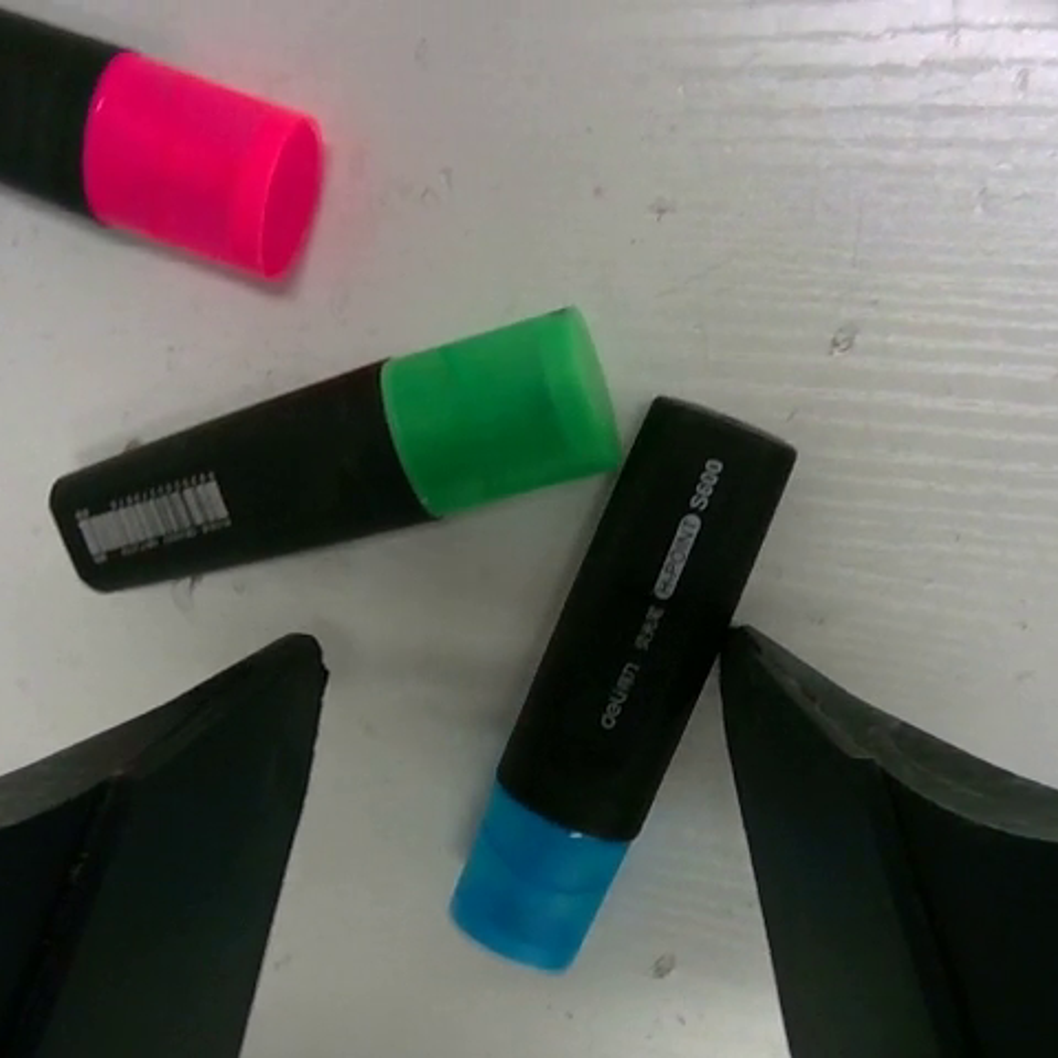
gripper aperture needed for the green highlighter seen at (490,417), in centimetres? The width of the green highlighter seen at (490,417) is 2.6 centimetres.
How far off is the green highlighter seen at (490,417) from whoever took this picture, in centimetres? From the viewpoint of this photo, the green highlighter seen at (490,417) is 13.2 centimetres away.
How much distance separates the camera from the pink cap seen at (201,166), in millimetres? The pink cap seen at (201,166) appears at a camera distance of 130 millimetres.
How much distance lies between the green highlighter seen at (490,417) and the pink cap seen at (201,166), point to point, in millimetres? The 3D distance between the green highlighter seen at (490,417) and the pink cap seen at (201,166) comes to 58 millimetres.
